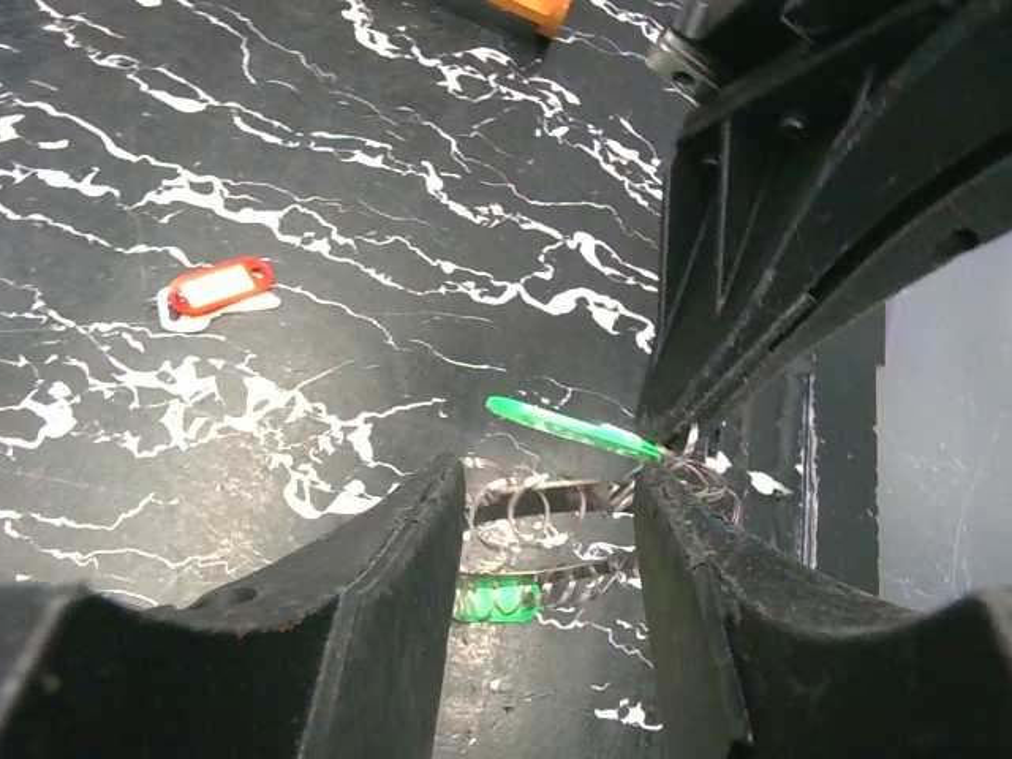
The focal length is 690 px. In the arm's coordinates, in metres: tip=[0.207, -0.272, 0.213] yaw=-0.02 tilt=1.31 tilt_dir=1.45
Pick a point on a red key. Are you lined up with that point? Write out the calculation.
Red key: at (219, 286)
Spot straight below the gripper: (399, 582)
Error right in the image: about -0.102 m
Error up in the image: about 0.133 m
Image right, in the arm's axes = (cos(yaw), sin(yaw)) = (cos(-0.02), sin(-0.02)) = (1.000, -0.020)
Image up, in the arm's axes = (-sin(yaw), cos(yaw)) = (0.020, 1.000)
Move = error right * image right + error up * image up = -0.102 * (1.000, -0.020) + 0.133 * (0.020, 1.000) = (-0.099, 0.135) m
Goal = tip + move = (0.207, -0.272) + (-0.099, 0.135) = (0.108, -0.137) m
Length of the move = sqrt((-0.099)^2 + 0.135^2) = 0.167 m
Lined up (within 0.02 m)? 0.167 >= 0.02, so no
